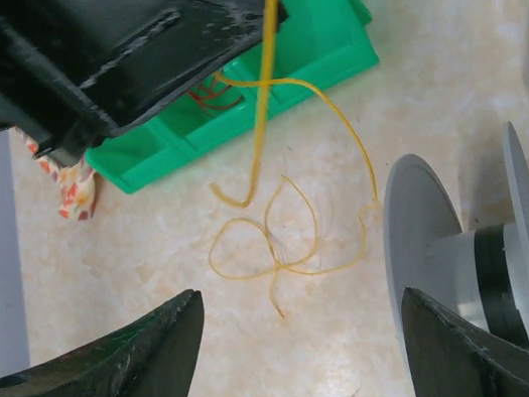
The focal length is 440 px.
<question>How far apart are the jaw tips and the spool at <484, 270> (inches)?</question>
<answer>5.6 inches in a straight line.</answer>
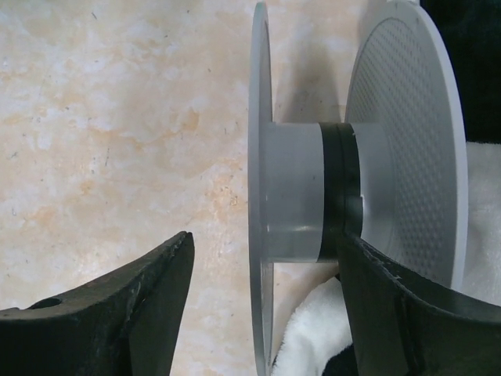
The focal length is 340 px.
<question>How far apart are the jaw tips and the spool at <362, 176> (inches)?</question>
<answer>2.1 inches in a straight line.</answer>
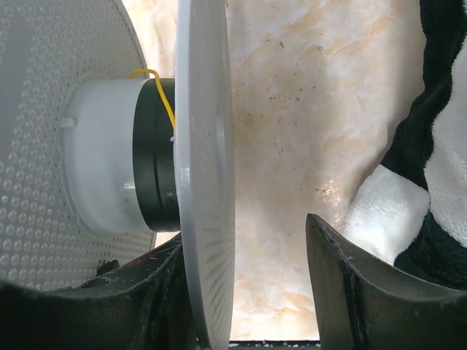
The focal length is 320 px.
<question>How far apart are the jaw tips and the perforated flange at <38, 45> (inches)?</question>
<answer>4.3 inches in a straight line.</answer>
